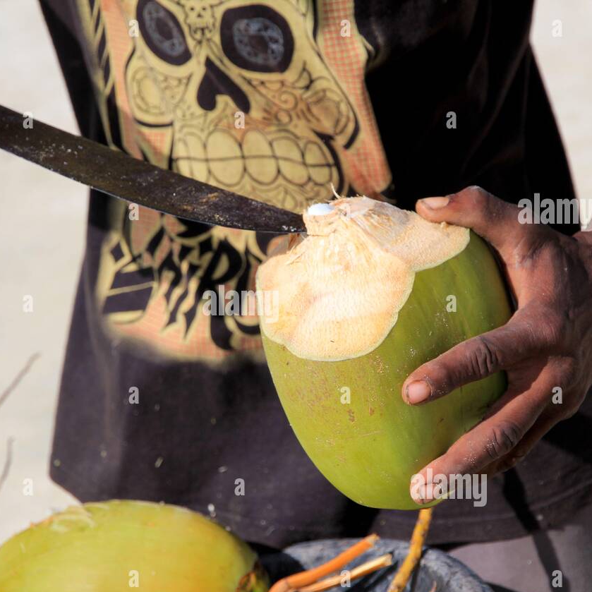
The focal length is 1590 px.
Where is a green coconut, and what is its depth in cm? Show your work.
Location: (375, 339)
Opposite edges: (370, 505), (381, 202)
Apparent span = √((381 − 370)² + (505 − 202)²) = 303 px
True span ≈ 19.8 cm
Depth = focal length × true span / apparent span = 1590 × 19.8 / 303 = 103.9 cm
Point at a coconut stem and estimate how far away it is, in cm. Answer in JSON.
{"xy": [313, 574], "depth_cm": 112.2}
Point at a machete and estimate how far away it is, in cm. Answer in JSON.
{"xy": [63, 150], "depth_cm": 112.8}
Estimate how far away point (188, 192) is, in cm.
110.0
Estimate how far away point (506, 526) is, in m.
1.291
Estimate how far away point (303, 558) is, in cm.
118.1
